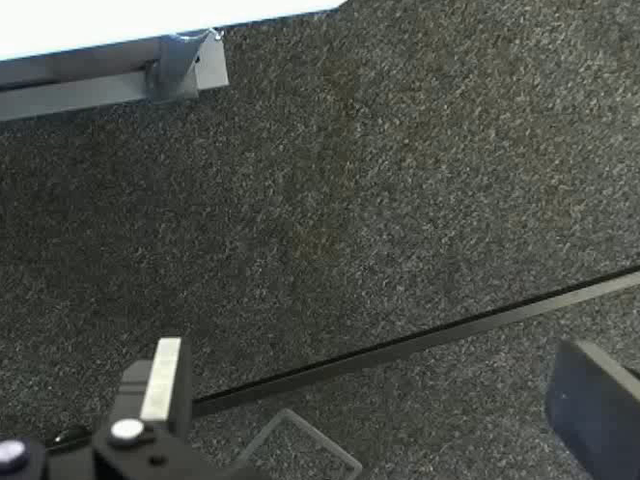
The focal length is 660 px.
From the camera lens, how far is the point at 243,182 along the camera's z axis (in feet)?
3.75

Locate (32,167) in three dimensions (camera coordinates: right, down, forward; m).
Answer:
(-0.478, -0.122, 1.058)

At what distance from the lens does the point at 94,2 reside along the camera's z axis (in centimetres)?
38.9

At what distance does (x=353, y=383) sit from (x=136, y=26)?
0.94 metres

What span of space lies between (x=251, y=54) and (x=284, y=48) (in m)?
0.06

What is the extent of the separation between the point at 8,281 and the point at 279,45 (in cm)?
60.7

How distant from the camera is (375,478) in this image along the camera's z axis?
126.6cm

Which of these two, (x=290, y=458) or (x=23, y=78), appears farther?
(x=290, y=458)

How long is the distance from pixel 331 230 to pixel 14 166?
21.69 inches

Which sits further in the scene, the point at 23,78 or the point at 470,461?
the point at 470,461

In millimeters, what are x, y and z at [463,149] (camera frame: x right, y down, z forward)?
(248, -158, 1219)

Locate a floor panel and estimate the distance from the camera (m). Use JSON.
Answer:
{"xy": [300, 466], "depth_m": 1.226}

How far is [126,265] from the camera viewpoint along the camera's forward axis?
1.11m

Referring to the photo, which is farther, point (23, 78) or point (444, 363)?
point (444, 363)

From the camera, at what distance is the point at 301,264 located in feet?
3.88

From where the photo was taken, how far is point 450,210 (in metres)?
1.23

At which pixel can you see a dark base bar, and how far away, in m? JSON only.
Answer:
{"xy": [496, 320], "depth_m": 1.260}

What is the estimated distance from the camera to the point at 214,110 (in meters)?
1.11

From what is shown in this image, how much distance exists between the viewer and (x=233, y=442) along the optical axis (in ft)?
3.90
